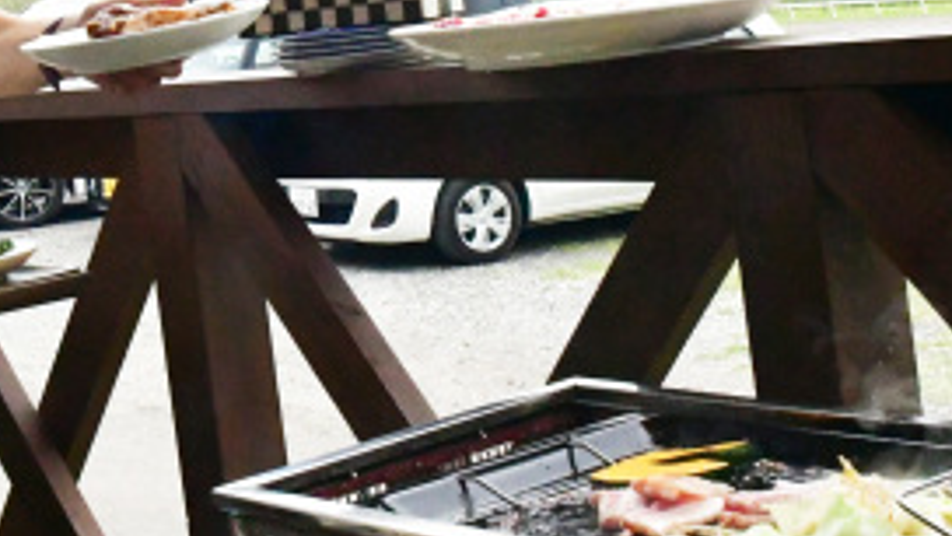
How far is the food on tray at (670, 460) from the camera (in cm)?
150.7
